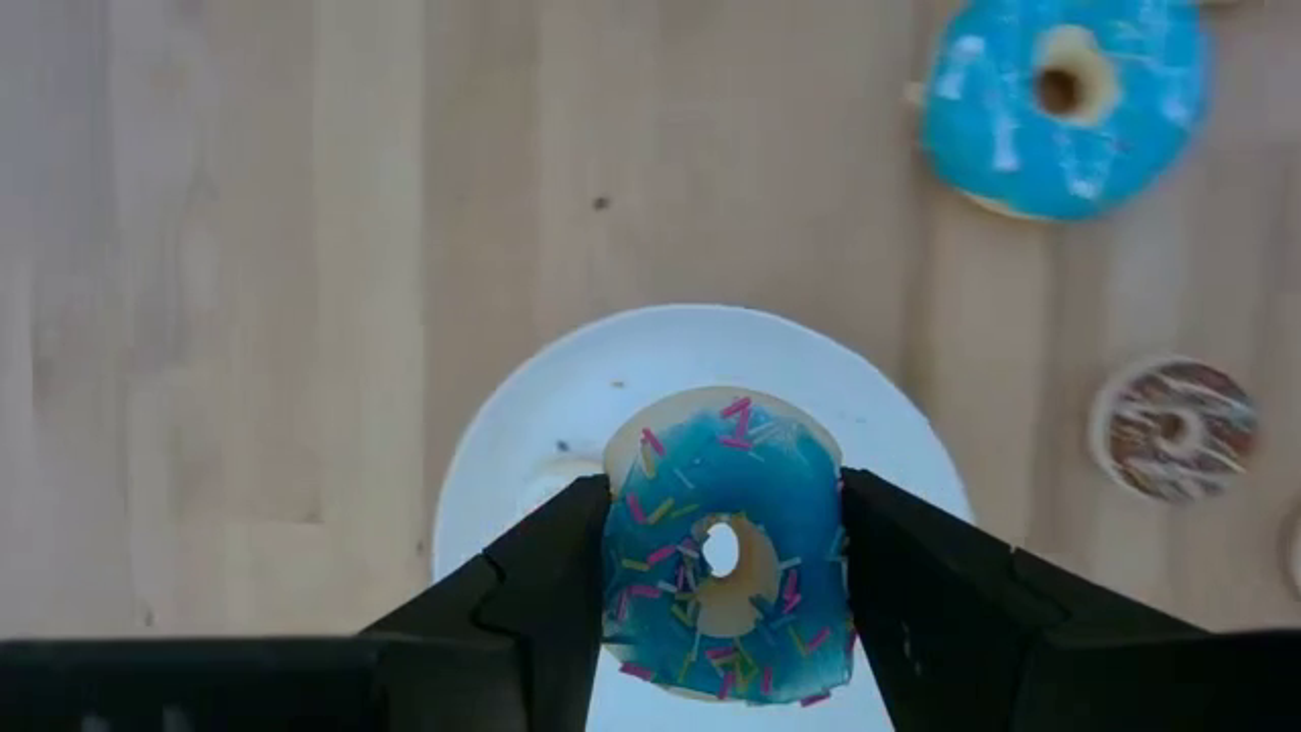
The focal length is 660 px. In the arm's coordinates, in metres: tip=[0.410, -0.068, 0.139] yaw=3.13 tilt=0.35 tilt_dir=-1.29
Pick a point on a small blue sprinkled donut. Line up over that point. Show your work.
Small blue sprinkled donut: at (716, 554)
Spot straight below the gripper: (716, 488)
Offset right in the picture ≈ 0.000 m
Offset up in the picture ≈ -0.006 m
Picture right, in the arm's axes = (cos(yaw), sin(yaw)) = (cos(3.13), sin(3.13)) = (-1.000, 0.012)
Picture up, in the arm's axes = (-sin(yaw), cos(yaw)) = (-0.012, -1.000)
Move = offset right · picture right + offset up · picture up = 0.000 · (-1.000, 0.012) + (-0.006) · (-0.012, -1.000) = (0.000, 0.006) m
Target = tip + move = (0.410, -0.068) + (0.000, 0.006) = (0.410, -0.062) m
Distance to move = √(0.000² + 0.006²) = 0.006 m
Lined up already (within 0.02 m)? 0.006 < 0.02, so yes
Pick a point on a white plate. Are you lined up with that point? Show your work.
White plate: at (608, 387)
Spot straight below the gripper: (716, 488)
Offset right in the picture ≈ -0.044 m
Offset up in the picture ≈ 0.011 m
Picture right, in the arm's axes = (cos(yaw), sin(yaw)) = (cos(3.13), sin(3.13)) = (-1.000, 0.012)
Picture up, in the arm's axes = (-sin(yaw), cos(yaw)) = (-0.012, -1.000)
Move = offset right · picture right + offset up · picture up = -0.044 · (-1.000, 0.012) + 0.011 · (-0.012, -1.000) = (0.044, -0.012) m
Target = tip + move = (0.410, -0.068) + (0.044, -0.012) = (0.454, -0.080) m
Distance to move = √(0.044² + (-0.012)²) = 0.046 m
Lined up (within 0.02 m)? 0.046 ≥ 0.02, so no
